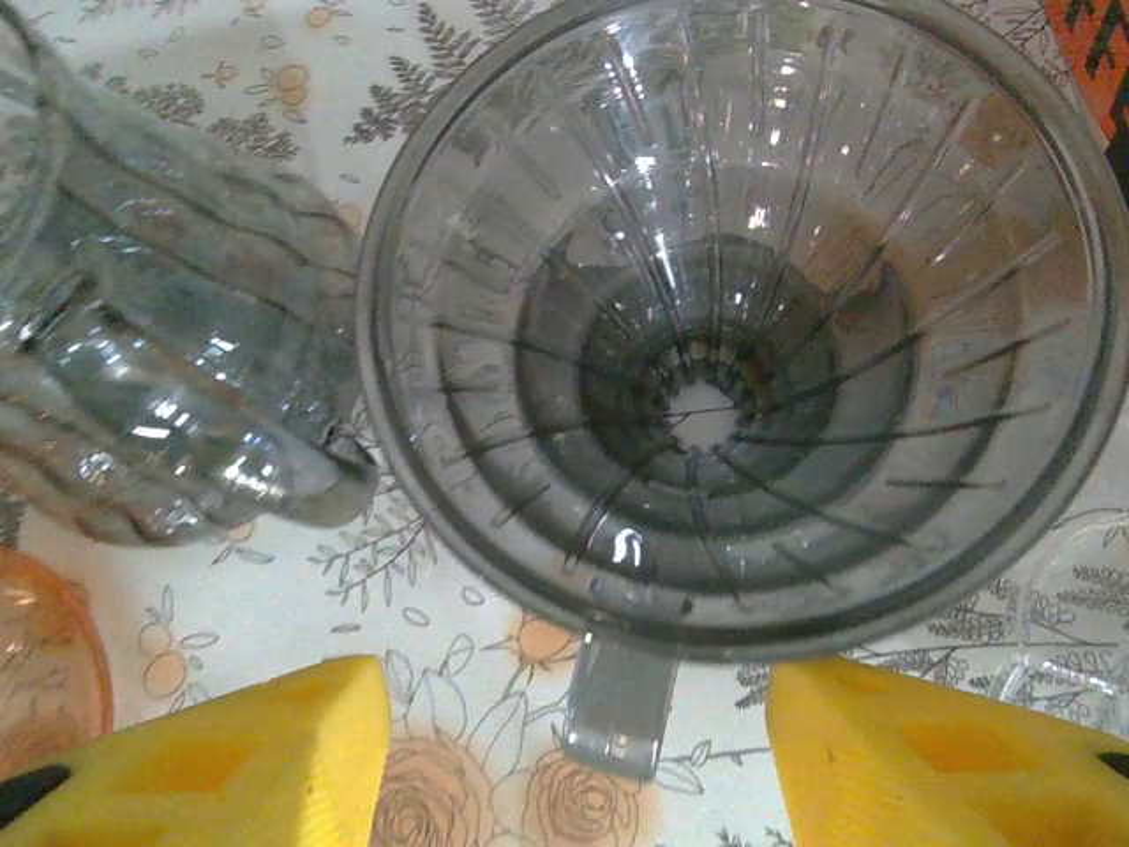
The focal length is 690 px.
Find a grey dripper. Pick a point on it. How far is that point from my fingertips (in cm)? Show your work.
Where the fingertips would meet: pixel (578, 685), depth ~ 9.3 cm
Grey dripper: pixel (740, 337), depth ~ 15.5 cm
Forward = object depth - fingertip depth = 15.5 - 9.3 = 6.2 cm
Right of the fingertips ~ 3.7 cm
Down from the fingertips ~ -5.5 cm
Distance = sqrt(forward**2 + right**2 + down**2) = sqrt(6.2**2 + 3.7**2 + (-5.5)**2) = 9.1 cm
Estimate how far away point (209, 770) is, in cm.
7.1
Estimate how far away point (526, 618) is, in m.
0.17
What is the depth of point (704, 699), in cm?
15.8
